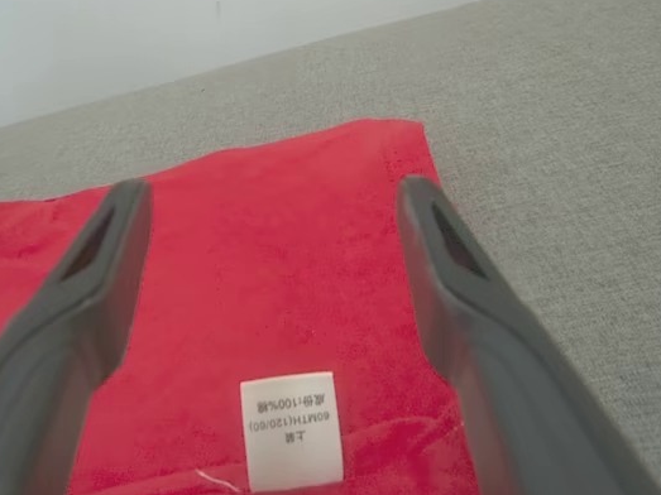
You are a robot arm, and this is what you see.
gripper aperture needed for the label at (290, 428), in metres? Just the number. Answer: 0.025
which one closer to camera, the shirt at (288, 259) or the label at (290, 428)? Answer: label
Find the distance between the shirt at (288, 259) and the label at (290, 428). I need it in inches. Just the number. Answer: 3.1
